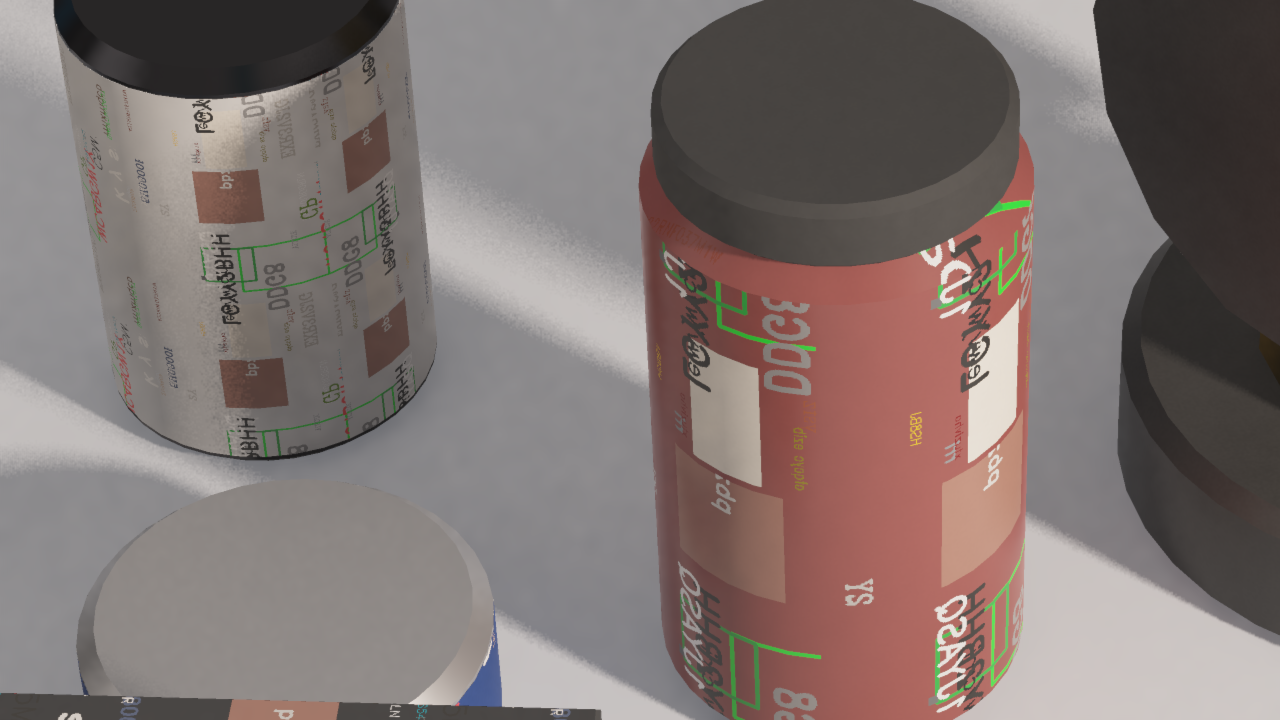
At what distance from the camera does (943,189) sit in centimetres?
77.1

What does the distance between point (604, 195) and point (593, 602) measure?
0.138 meters

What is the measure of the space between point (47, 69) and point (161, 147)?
18.2cm

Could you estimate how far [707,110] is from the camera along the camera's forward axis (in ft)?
2.590

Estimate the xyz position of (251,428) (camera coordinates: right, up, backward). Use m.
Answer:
(-0.086, -0.015, -0.924)

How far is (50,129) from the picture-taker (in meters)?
1.029

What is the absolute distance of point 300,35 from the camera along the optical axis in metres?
0.870

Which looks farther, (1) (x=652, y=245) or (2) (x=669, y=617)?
(2) (x=669, y=617)

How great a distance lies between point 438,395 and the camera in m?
0.950

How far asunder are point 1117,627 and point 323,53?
206mm

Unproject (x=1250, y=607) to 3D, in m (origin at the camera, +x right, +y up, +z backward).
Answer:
(0.128, -0.052, -0.877)

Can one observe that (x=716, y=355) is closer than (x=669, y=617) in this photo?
Yes

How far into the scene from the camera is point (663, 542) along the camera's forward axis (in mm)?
855

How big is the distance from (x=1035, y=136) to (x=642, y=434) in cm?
13.9

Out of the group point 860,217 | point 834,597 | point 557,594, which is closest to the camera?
point 860,217

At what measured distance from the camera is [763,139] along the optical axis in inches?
30.79

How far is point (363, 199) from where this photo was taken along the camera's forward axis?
35.27 inches

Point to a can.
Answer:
(253,215)
